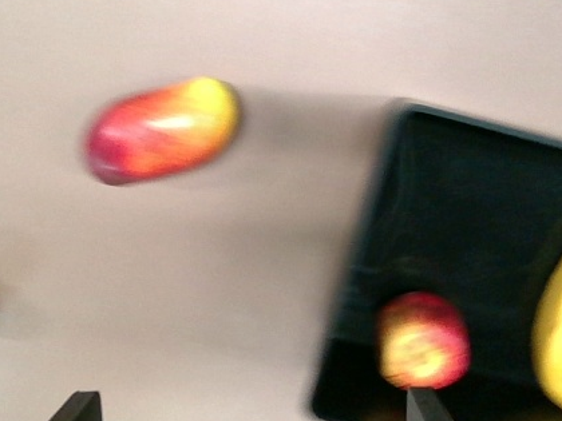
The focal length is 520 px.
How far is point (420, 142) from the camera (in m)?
0.405
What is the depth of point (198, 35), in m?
0.392
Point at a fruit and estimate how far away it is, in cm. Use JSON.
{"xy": [166, 131], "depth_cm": 36.5}
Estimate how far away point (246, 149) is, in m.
0.419
